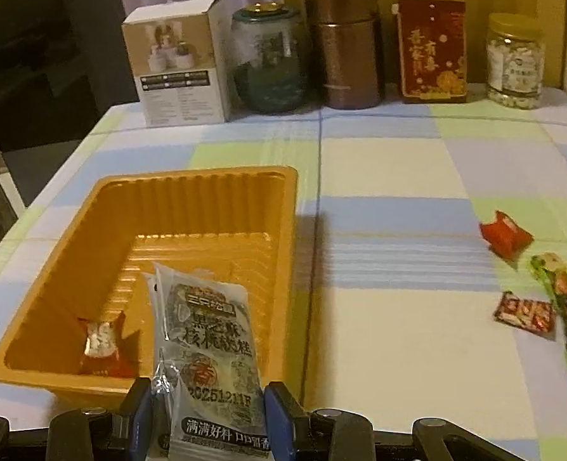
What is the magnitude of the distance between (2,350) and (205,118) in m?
0.509

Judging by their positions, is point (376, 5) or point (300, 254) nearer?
point (300, 254)

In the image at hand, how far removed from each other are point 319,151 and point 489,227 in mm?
270

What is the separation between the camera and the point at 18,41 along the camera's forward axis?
2.737ft

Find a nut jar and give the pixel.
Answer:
(514, 61)

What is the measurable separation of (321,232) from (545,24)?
0.609 m

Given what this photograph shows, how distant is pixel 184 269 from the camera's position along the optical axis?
1.502ft

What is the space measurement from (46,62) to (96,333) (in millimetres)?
765

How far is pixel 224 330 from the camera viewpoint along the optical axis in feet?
0.490

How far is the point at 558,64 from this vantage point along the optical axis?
2.410ft

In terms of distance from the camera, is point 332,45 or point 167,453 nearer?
point 167,453

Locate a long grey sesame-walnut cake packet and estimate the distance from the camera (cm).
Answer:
[208, 353], 13.8 cm

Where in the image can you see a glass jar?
(268, 58)

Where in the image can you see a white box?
[176,61]

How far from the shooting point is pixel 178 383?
4.85 inches

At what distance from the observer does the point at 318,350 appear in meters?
0.365

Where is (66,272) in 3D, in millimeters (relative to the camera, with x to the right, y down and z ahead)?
(-191, 36, 387)

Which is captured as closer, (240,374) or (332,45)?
(240,374)

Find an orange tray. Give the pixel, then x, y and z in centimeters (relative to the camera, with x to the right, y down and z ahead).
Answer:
(110, 214), at (-18.1, -1.9, 47.6)

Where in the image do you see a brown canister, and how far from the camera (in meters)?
[344,42], 0.669 meters

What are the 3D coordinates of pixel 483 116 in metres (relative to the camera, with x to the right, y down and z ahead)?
(0.311, -0.177, 0.671)

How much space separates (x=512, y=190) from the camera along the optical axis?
515 mm

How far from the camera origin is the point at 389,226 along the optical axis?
19.06 inches
